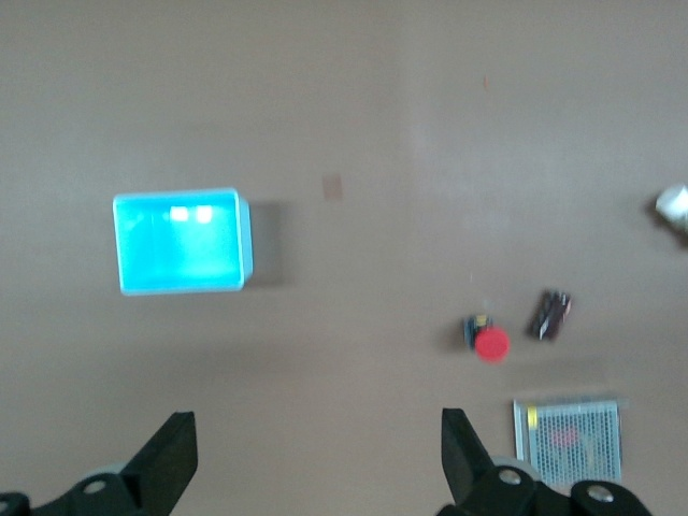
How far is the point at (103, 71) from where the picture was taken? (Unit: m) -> Looks like 0.526 m.
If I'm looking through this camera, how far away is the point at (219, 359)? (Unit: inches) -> About 21.6 in from the camera.
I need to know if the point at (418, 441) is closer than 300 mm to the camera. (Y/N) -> N.
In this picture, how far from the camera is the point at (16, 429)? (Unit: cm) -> It's about 56.3 cm away.
